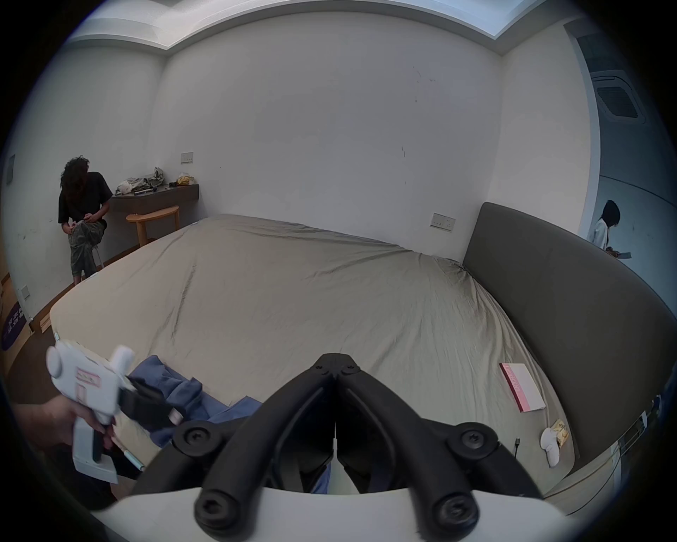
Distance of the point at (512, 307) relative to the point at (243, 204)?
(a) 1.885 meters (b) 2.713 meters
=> a
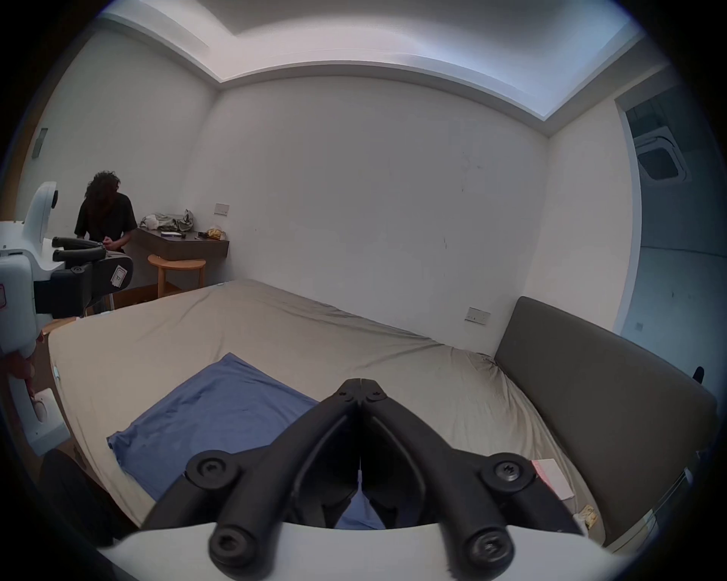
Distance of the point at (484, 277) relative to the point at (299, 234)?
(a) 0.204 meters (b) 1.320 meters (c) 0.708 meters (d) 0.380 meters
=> b
